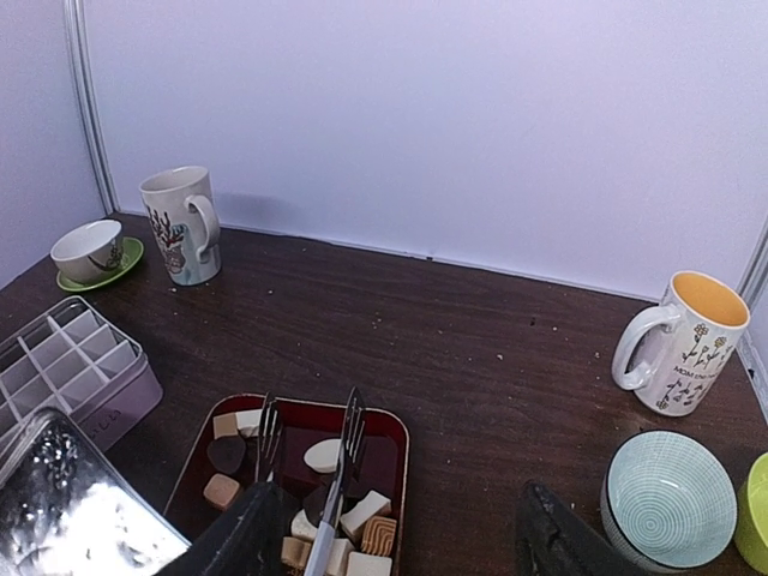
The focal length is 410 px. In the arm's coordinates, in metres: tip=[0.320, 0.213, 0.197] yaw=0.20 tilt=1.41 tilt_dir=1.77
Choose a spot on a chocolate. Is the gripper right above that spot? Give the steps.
Chocolate: pixel (324, 457)
Where the gripper would land: below the picture
Error right in the picture ≈ -0.051 m
Error up in the picture ≈ 0.120 m
Picture right, in the arm's axes = (cos(yaw), sin(yaw)) = (cos(0.20), sin(0.20)) = (0.980, 0.199)
Picture up, in the arm's axes = (-sin(yaw), cos(yaw)) = (-0.199, 0.980)
Move = error right * picture right + error up * picture up = -0.051 * (0.980, 0.199) + 0.120 * (-0.199, 0.980) = (-0.074, 0.107) m
New position = tip + move = (0.320, 0.213) + (-0.074, 0.107) = (0.246, 0.320) m
Distance to move = sqrt((-0.074)^2 + 0.107^2) = 0.130 m
Lined up (within 0.02 m)? 0.130 >= 0.02, so no
